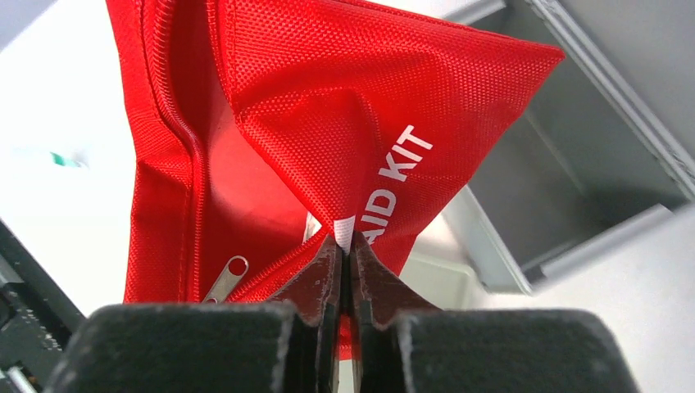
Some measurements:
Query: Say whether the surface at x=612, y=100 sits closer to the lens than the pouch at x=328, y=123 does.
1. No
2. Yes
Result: 1
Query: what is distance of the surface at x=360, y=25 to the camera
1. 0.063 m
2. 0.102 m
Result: 2
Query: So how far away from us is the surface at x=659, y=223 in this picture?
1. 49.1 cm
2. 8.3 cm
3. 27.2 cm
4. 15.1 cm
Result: 3
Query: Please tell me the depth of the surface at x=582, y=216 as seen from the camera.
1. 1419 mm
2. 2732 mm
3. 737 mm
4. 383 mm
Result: 4
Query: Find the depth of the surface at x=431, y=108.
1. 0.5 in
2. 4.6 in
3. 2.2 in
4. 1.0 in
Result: 2
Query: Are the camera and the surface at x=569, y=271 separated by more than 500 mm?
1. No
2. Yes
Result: 1
